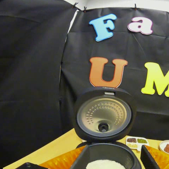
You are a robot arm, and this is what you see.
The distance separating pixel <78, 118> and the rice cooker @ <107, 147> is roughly 169 mm.
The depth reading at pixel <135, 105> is 323 mm.
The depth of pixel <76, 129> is 381 mm.
